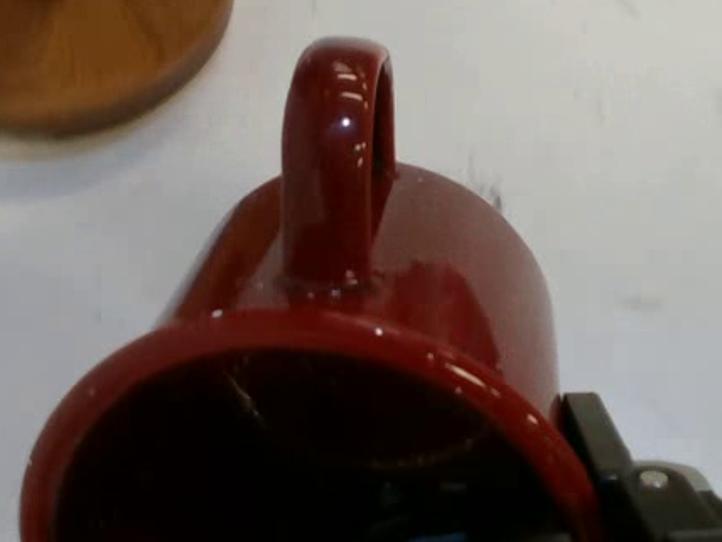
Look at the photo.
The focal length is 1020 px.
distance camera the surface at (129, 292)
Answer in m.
0.342 meters

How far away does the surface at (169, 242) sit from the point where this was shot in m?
0.349 meters

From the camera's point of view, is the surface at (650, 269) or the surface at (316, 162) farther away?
The surface at (650, 269)

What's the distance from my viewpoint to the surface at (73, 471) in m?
0.150 meters

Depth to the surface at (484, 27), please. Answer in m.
0.381 meters

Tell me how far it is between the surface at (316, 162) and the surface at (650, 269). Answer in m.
0.228 meters

